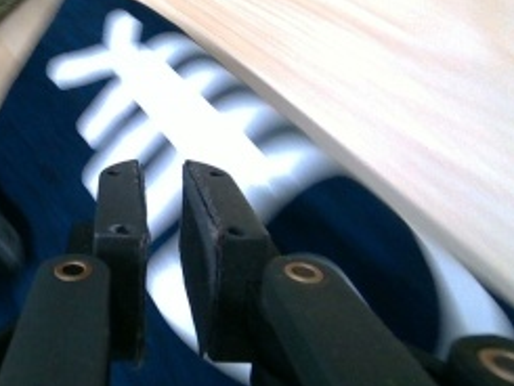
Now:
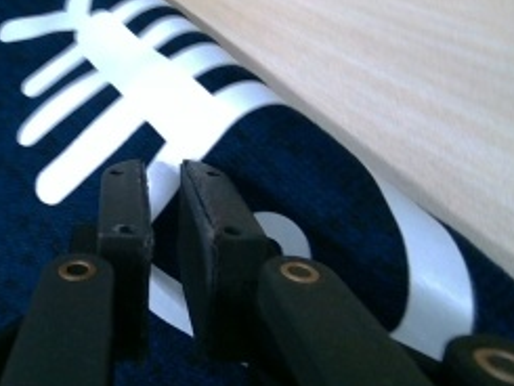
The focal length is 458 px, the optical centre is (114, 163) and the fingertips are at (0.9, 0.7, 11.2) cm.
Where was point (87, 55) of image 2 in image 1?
[136, 99]
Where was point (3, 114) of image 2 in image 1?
[66, 159]
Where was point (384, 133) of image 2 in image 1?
[442, 205]
